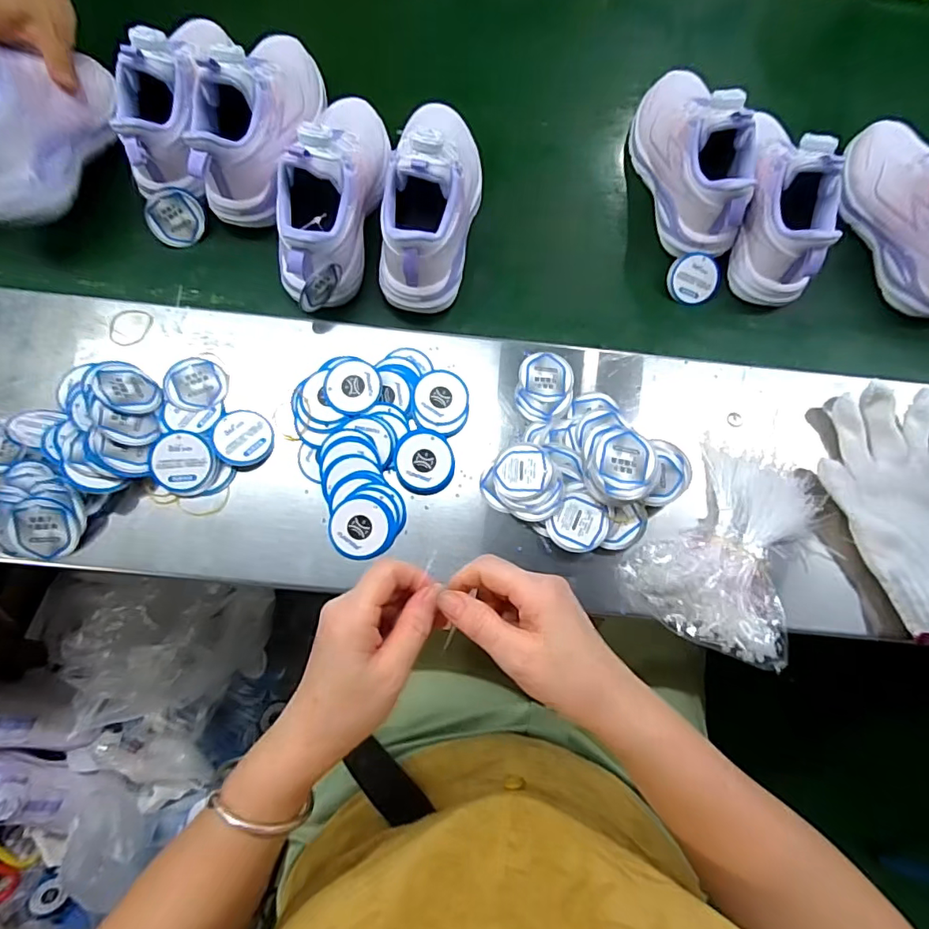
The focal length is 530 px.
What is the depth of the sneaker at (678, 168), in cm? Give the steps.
Edge pixels: (681, 70), (681, 257)
Actual span across the line of sight ≈ 18.1 cm
Span in the image = 257 − 70 = 187 px
Distance = focal length × actual span ÷ span in the image = 530 × 18.1 ÷ 187 = 51.3 cm
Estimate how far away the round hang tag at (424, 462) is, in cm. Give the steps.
Edge pixels: (424, 430), (424, 495)
Actual span across the line of sight ≈ 5.5 cm
Span in the image = 495 − 430 = 65 px
Distance = focal length × actual span ÷ span in the image = 530 × 5.5 ÷ 65 = 44.8 cm
